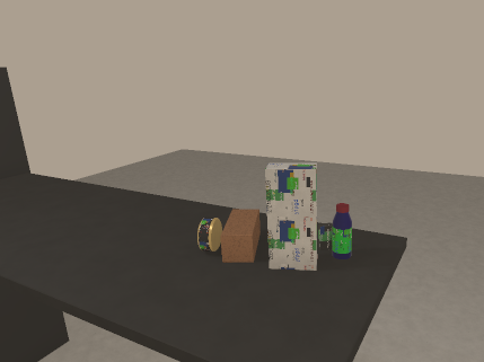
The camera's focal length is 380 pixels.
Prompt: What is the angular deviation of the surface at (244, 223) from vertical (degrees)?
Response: 90 degrees.

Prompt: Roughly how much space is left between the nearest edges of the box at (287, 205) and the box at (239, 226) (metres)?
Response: 0.041 metres.

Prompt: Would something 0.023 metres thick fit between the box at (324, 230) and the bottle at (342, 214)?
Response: No.

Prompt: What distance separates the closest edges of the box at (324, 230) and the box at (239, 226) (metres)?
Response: 0.155 metres.

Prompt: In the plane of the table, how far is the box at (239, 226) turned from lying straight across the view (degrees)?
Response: 82 degrees.

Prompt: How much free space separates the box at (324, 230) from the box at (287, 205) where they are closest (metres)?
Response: 0.044 metres.

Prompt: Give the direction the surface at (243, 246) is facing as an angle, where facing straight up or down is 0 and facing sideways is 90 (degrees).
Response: 90 degrees.

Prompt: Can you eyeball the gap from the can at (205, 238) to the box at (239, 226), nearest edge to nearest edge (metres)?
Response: 0.018 metres.

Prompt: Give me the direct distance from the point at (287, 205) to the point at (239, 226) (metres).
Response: 0.170 metres.

